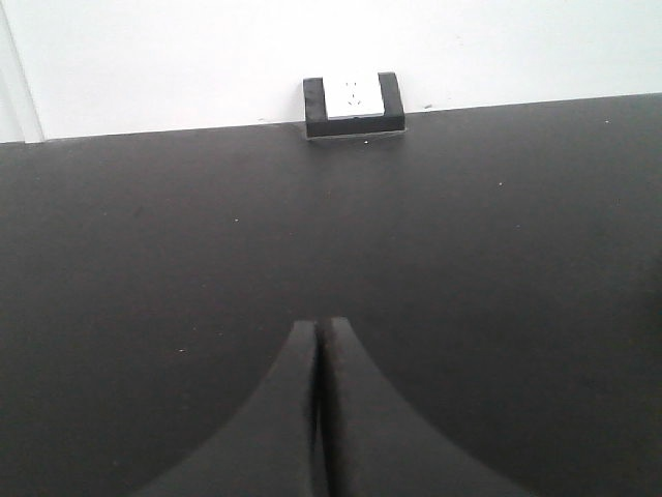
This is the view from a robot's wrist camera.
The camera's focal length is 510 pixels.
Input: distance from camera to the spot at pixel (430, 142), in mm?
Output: Around 701 mm.
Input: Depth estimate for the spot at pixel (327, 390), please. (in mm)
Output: Depth: 98 mm.
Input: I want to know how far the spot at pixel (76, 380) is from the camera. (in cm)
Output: About 33.3 cm.
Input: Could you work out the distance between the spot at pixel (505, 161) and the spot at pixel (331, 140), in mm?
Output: Just about 241 mm.
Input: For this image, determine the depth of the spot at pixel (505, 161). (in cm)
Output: I'd say 62.6 cm.
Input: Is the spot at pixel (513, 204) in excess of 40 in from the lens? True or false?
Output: false
